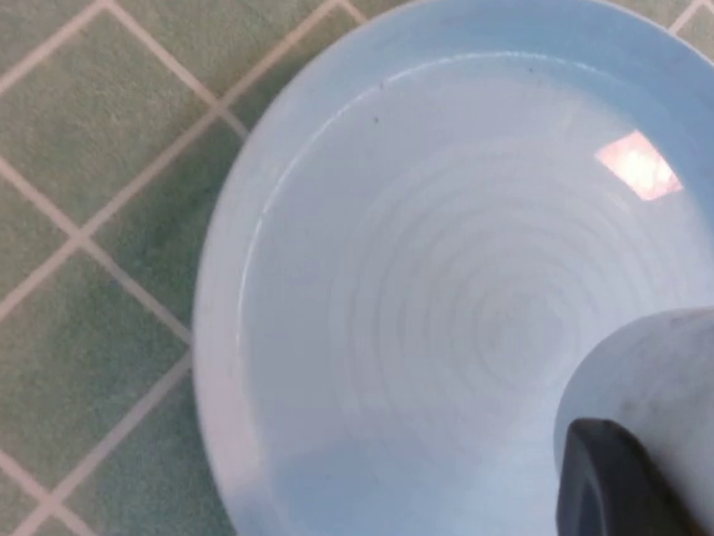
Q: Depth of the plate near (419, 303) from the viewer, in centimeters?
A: approximately 22.1 centimeters
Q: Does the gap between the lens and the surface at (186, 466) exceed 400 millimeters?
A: no
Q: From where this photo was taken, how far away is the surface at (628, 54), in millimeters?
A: approximately 247 millimeters
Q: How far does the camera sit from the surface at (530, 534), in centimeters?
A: approximately 21.7 centimeters
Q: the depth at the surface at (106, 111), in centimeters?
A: approximately 21.8 centimeters
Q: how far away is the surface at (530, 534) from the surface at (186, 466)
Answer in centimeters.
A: approximately 9.9 centimeters
